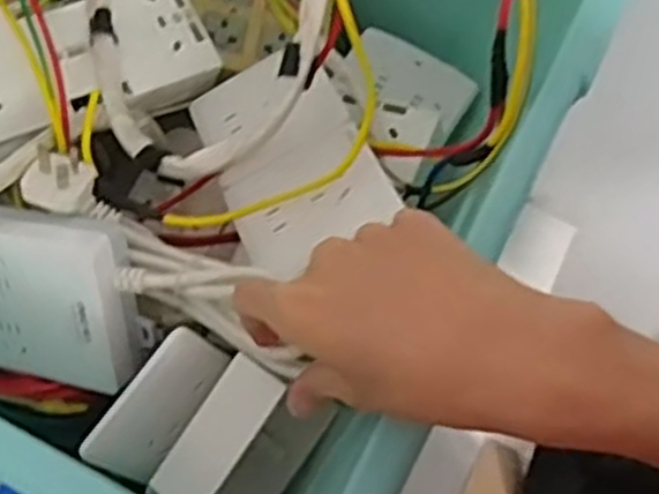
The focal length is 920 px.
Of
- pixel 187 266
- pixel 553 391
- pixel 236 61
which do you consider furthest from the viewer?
pixel 236 61

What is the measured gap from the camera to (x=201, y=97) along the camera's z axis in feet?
1.922

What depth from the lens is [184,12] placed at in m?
0.588

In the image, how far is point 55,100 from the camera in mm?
495

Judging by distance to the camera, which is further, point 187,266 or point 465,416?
point 187,266

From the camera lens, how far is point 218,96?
22.74 inches

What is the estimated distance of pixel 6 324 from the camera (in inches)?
19.45

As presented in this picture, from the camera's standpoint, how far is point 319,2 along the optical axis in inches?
19.26

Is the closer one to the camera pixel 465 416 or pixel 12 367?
pixel 465 416

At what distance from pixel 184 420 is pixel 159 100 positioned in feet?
0.684

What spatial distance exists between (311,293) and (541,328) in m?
0.087

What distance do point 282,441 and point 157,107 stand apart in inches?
8.76

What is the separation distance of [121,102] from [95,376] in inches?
6.72

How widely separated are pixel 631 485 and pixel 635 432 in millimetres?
43

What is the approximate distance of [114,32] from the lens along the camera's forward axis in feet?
1.853

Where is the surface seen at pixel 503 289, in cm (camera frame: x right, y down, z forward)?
(6.1, 1.5, 34.6)

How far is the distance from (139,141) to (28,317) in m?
0.122

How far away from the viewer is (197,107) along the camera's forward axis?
58.3 cm

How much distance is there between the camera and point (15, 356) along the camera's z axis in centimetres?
49.8

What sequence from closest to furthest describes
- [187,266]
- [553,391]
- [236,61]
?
[553,391]
[187,266]
[236,61]

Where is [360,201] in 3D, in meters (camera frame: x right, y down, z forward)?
(0.015, -0.024, 0.498)

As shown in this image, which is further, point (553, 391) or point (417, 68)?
point (417, 68)

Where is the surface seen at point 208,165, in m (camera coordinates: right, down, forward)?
(-0.067, -0.045, 0.497)
